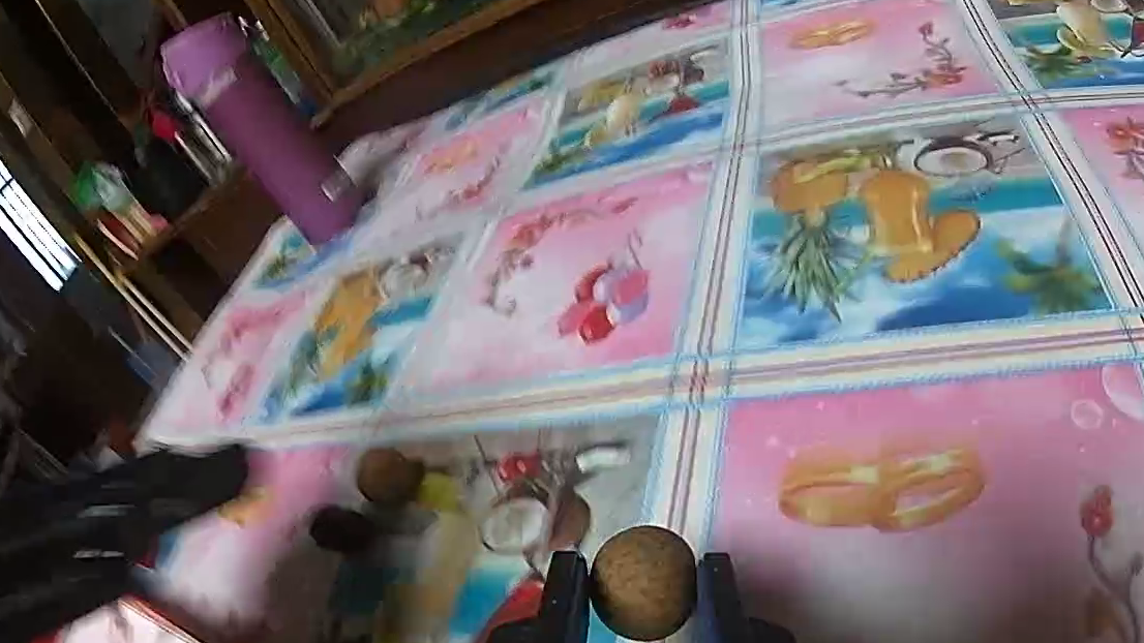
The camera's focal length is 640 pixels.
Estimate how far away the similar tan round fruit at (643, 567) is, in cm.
12.2
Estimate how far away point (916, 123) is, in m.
0.24
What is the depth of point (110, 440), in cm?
244.5
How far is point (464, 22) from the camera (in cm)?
106.0
